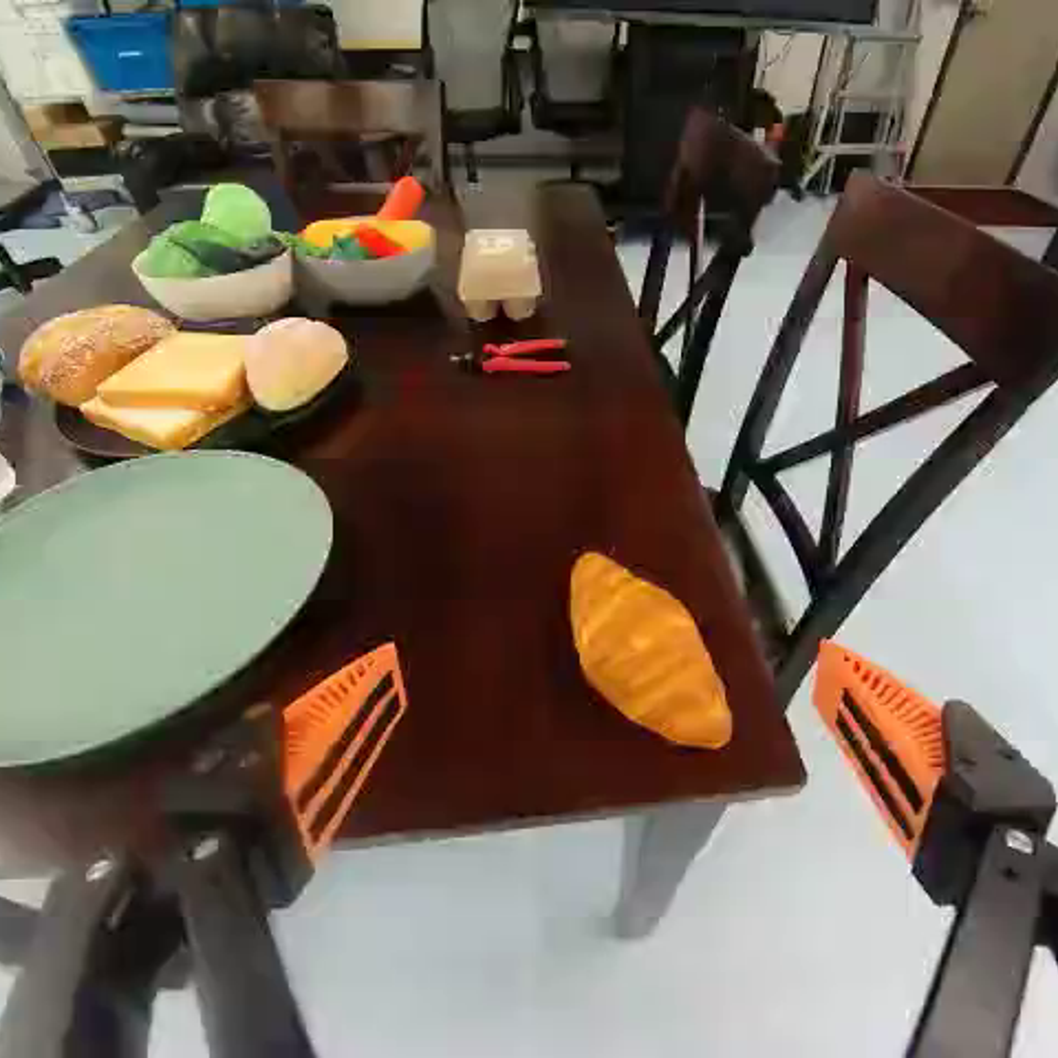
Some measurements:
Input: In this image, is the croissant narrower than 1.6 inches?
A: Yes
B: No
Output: B
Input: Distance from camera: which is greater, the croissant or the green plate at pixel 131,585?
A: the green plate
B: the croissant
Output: A
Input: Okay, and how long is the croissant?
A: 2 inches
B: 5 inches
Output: B
